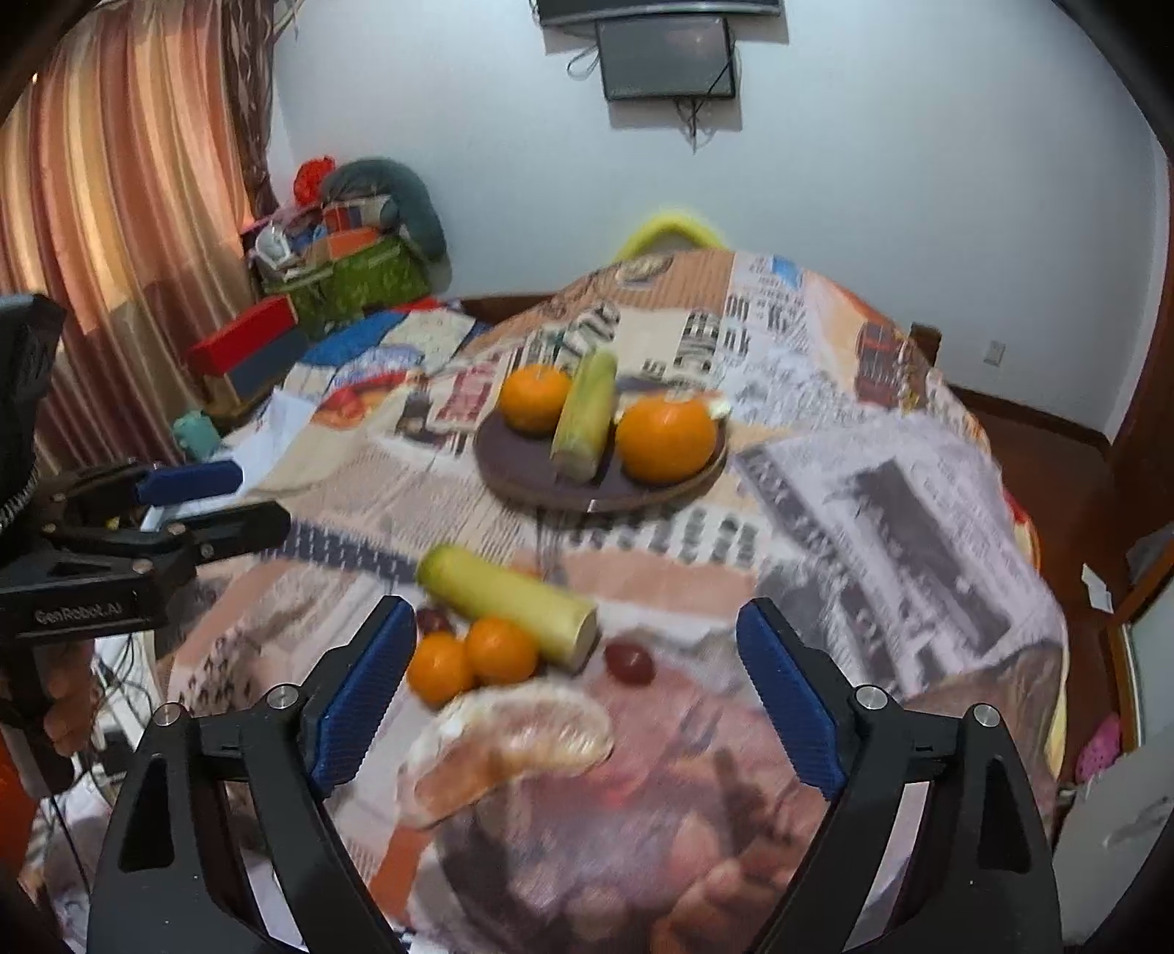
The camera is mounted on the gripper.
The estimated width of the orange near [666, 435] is 6.3cm.
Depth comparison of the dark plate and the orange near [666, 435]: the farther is the dark plate.
